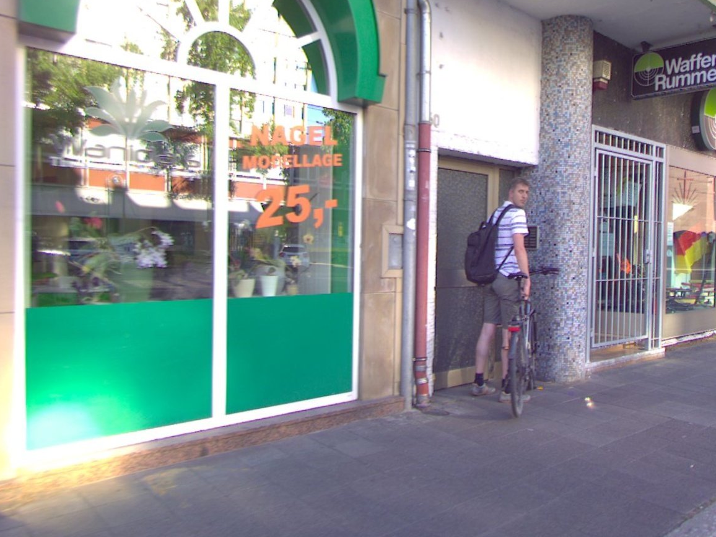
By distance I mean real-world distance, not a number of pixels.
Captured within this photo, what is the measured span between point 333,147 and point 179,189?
3.91 meters

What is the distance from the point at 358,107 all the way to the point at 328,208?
0.83 meters

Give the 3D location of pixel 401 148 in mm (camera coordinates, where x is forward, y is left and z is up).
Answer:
(5051, -361, 952)

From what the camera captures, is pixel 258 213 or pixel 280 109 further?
pixel 280 109

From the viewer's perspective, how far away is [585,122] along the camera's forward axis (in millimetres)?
6133

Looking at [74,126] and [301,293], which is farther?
[74,126]

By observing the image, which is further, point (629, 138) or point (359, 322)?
point (629, 138)

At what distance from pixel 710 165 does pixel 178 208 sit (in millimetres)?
7426

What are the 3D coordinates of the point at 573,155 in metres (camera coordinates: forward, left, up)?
(6.12, -2.22, 1.12)

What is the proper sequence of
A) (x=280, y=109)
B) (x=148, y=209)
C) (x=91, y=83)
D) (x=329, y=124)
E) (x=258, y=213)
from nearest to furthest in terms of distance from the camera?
(x=91, y=83) < (x=329, y=124) < (x=258, y=213) < (x=280, y=109) < (x=148, y=209)

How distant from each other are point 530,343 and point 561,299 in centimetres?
102

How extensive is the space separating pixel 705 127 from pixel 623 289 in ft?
7.88

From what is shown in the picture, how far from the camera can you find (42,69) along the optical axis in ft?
12.1

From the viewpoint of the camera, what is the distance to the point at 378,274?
4962 mm

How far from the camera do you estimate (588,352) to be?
6.31m

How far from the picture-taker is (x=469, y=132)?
567 centimetres

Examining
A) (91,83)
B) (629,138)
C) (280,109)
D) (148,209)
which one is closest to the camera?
(91,83)

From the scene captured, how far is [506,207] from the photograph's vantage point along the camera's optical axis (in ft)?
17.9

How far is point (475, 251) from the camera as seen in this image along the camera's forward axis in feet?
17.9

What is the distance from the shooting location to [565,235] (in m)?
6.16

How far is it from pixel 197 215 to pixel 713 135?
6.97 m

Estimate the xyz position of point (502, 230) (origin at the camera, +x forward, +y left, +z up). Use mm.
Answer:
(5490, -1314, 329)

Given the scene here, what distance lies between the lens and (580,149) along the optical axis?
6128mm
